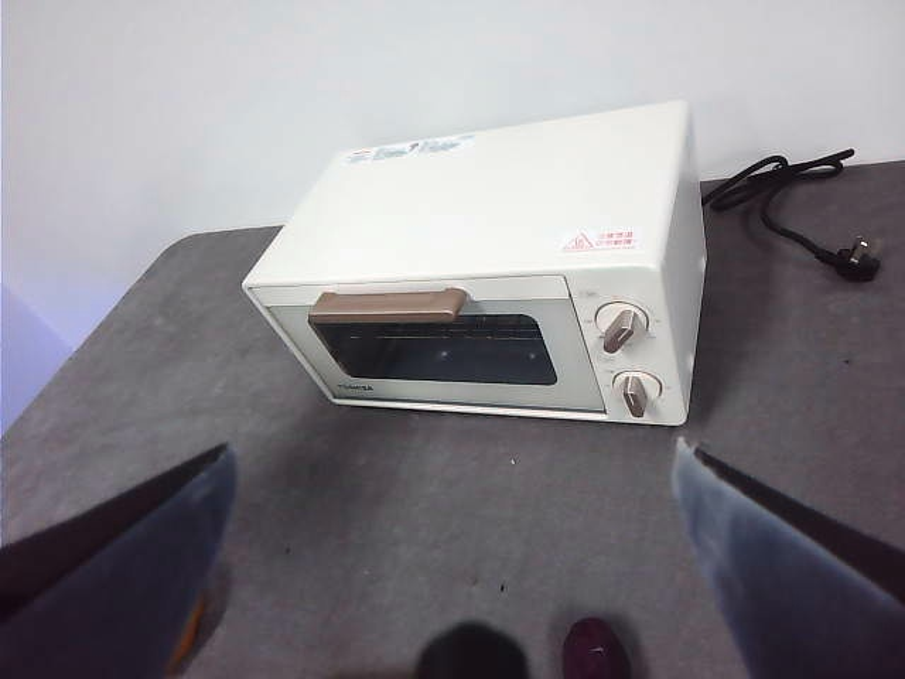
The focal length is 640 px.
The gap from the gripper tips to the oven seen at (497, 242) is around 14.0 inches.
